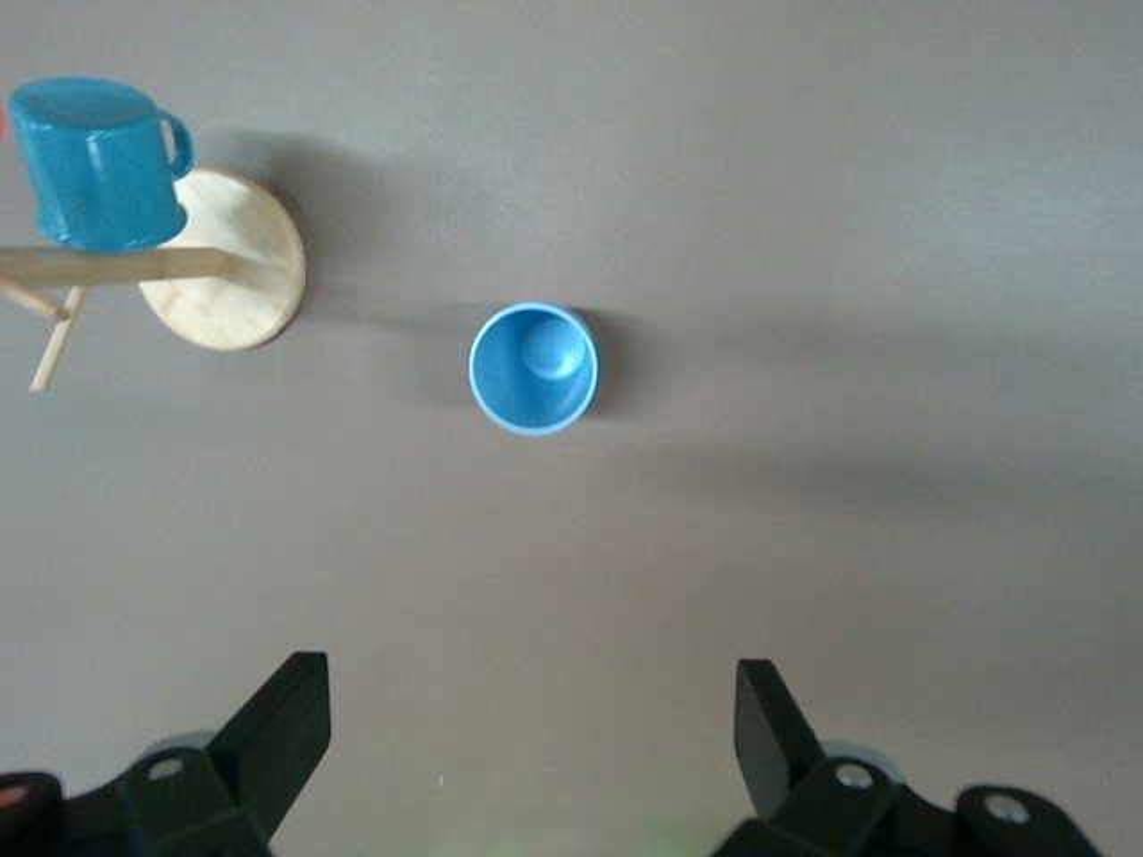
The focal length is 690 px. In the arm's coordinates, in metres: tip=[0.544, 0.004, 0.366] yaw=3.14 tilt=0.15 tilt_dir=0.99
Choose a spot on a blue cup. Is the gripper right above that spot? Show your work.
Blue cup: at (93, 143)
Where the gripper would land: (604, 411)
Error right in the image ≈ -0.251 m
Error up in the image ≈ 0.172 m
Image right, in the arm's axes = (cos(yaw), sin(yaw)) = (cos(3.14), sin(3.14)) = (-1.000, 0.002)
Image up, in the arm's axes = (-sin(yaw), cos(yaw)) = (-0.002, -1.000)
Move = error right × image right + error up × image up = -0.251 × (-1.000, 0.002) + 0.172 × (-0.002, -1.000) = (0.251, -0.173) m
Target = tip + move = (0.544, 0.004) + (0.251, -0.173) = (0.795, -0.169) m
Length of the move = √(0.251² + (-0.173)²) = 0.305 m
Lined up (within 0.02 m)? 0.305 ≥ 0.02, so no
